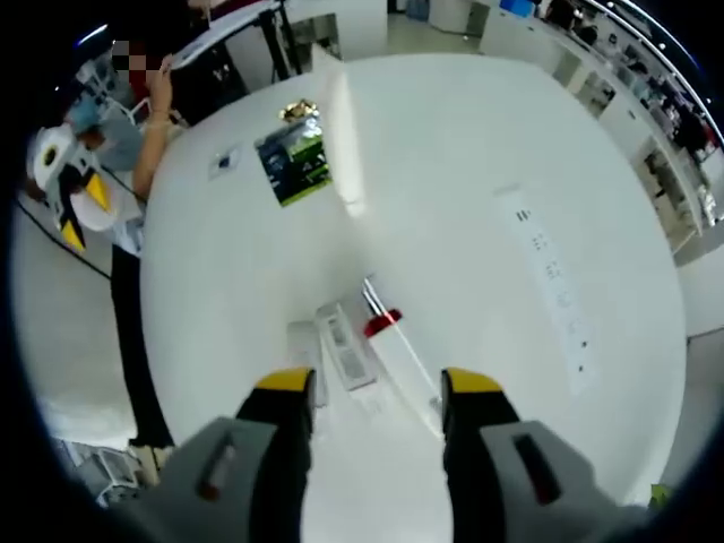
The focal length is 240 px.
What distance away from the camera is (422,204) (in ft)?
0.897

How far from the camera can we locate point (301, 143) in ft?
1.010

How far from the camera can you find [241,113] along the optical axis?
0.351 meters

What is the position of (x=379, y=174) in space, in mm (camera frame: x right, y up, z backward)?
(4, 117, -287)

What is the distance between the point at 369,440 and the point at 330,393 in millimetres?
67

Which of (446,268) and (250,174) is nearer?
(446,268)

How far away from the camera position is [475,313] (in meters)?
0.235

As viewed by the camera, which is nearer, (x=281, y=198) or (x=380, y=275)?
(x=380, y=275)

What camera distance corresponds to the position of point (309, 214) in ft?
0.893

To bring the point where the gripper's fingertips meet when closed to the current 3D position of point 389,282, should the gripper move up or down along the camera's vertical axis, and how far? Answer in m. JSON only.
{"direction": "up", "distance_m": 0.039}

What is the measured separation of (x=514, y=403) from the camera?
8.01 inches

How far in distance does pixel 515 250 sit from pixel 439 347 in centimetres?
15.0

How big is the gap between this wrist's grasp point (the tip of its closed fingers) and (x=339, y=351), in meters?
0.089

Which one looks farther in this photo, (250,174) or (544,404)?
(250,174)

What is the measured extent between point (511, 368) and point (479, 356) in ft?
0.153

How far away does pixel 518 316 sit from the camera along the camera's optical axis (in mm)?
232

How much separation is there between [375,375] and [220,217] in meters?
0.287

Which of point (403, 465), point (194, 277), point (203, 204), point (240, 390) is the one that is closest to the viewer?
point (403, 465)

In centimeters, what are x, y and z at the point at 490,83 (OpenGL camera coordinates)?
(26.2, 42.2, -37.5)

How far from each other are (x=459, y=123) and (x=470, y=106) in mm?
70

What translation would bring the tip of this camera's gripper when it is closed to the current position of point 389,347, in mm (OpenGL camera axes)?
(0, -15, -67)

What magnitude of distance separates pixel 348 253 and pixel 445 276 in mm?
107

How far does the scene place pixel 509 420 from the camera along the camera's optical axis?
61mm

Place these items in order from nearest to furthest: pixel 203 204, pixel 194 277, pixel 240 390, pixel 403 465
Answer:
pixel 403 465
pixel 240 390
pixel 194 277
pixel 203 204

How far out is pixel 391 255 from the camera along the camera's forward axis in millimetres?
256

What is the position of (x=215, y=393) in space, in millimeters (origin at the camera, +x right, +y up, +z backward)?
(-198, -156, -209)

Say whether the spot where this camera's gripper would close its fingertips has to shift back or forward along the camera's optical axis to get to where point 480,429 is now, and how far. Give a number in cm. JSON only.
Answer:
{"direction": "back", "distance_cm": 6.8}
